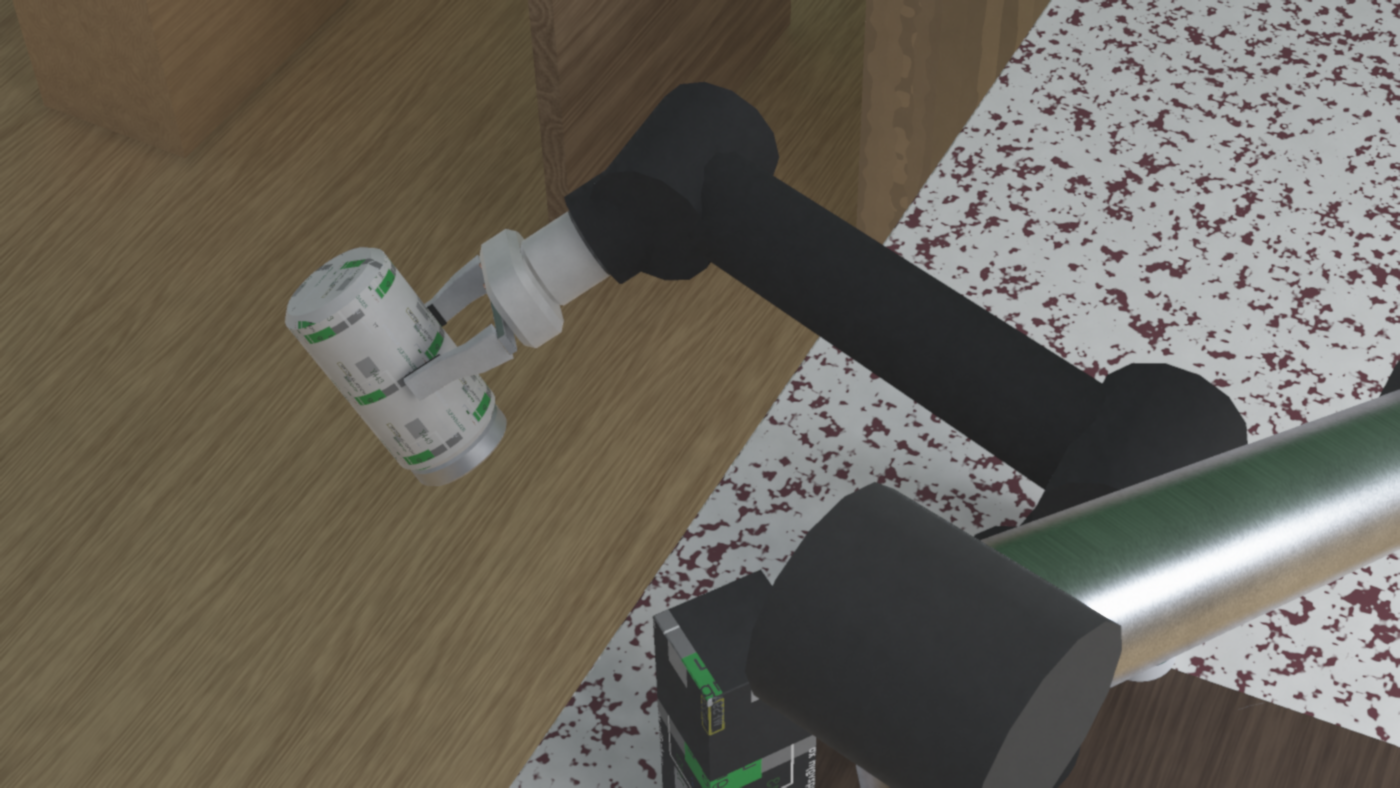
How far does the camera sit from the spot at 665,753?
Answer: Roughly 4.4 feet.
Which has the larger distance to the camera, the spot at 217,26 or the jar at 376,356?
Answer: Probably the spot at 217,26.
Depth difference? the spot at 201,547 vs. the spot at 909,422.
Answer: I'd say 2.6 feet.
The spot at 792,783 is how far from the camera?
Answer: Roughly 4.4 feet.
What's the depth of the spot at 436,482 in this frame?
Answer: Estimated at 4.8 feet.
